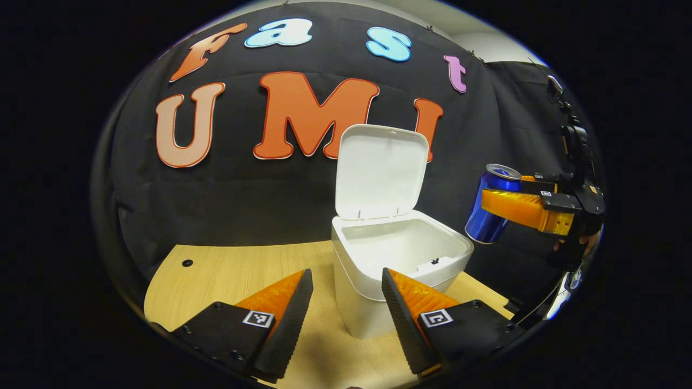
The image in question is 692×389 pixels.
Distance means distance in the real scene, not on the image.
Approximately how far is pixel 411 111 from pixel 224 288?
0.94m

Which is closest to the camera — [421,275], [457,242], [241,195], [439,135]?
[421,275]

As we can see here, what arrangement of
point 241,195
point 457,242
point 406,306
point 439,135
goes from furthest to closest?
point 439,135
point 241,195
point 457,242
point 406,306

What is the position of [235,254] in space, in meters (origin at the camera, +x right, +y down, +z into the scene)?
(-0.416, 0.250, 0.518)

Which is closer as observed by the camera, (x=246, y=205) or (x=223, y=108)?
(x=223, y=108)

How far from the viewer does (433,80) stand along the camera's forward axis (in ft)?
1.68

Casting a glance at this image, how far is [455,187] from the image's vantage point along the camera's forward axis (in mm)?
785

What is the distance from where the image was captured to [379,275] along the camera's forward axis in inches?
7.02

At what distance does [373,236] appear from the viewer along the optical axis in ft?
1.27

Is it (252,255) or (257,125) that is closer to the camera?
(257,125)

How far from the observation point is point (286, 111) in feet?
1.40

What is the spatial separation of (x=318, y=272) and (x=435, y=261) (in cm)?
42.4

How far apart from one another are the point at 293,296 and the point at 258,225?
0.55m

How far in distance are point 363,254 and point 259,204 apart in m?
0.38

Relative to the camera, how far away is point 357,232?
14.20 inches

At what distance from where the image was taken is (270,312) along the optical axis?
6.9 cm

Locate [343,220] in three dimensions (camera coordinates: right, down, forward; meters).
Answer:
(-0.005, 0.059, 0.363)

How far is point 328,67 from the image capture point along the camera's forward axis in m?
0.40

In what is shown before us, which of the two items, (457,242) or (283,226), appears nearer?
(457,242)

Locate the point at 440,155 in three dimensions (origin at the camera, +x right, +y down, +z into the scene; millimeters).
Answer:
(431, -210, 673)

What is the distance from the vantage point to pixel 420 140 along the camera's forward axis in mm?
318

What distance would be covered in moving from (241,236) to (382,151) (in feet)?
1.93

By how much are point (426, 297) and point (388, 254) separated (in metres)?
0.36
